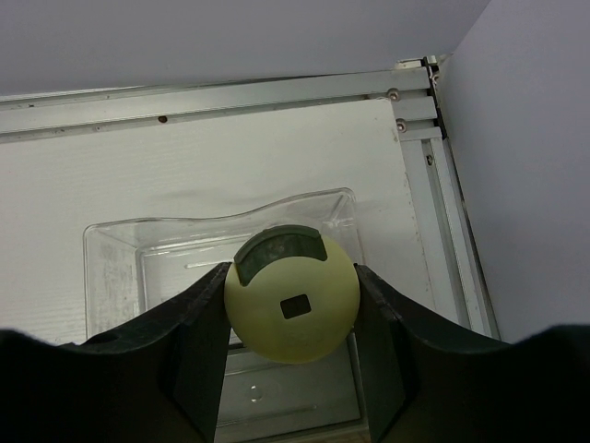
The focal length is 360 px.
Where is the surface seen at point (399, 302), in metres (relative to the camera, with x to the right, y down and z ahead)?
(0.029, 0.022, 0.098)

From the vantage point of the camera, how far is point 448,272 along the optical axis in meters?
0.294

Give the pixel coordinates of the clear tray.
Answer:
[222, 222]

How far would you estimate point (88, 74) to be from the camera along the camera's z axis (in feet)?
0.961

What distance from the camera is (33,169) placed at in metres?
0.279

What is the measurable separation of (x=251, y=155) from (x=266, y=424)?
19.6 centimetres

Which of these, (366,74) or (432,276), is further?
(366,74)

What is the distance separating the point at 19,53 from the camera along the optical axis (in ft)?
0.861

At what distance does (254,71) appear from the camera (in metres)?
0.317

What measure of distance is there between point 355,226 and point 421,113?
131 mm

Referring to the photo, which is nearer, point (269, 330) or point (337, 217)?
point (269, 330)

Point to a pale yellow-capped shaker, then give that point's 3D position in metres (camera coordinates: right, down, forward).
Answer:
(292, 293), at (0.000, 0.024, 0.120)

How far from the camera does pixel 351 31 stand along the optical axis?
11.47 inches

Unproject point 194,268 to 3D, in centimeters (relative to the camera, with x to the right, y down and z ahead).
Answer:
(-7.2, 3.5, 26.8)

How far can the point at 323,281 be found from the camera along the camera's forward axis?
0.396ft

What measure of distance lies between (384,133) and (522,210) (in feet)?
0.387

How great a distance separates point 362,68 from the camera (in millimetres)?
331

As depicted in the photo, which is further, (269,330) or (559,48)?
(559,48)

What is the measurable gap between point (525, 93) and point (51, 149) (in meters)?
0.354
